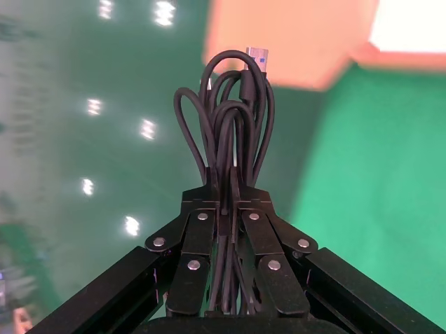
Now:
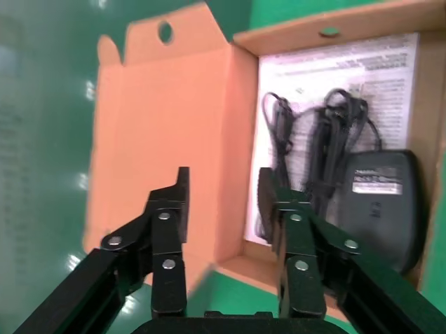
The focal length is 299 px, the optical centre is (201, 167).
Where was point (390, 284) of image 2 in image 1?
on the gripper
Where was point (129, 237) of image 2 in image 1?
on the gripper
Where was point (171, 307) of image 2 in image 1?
on the gripper
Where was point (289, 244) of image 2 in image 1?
on the gripper
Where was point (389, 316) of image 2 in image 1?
on the gripper
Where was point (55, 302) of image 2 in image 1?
on the gripper
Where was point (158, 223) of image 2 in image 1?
on the gripper
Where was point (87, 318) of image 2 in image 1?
on the gripper
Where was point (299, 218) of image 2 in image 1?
on the gripper
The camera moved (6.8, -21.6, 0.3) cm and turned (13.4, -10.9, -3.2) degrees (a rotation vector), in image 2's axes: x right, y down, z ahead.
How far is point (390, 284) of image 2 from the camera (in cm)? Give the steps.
In image 1: it moves with the camera, so can't triangulate
Estimated depth ≈ 8.7 cm
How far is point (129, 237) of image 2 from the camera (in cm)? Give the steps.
In image 1: it moves with the camera, so can't triangulate
Estimated depth ≈ 10.6 cm
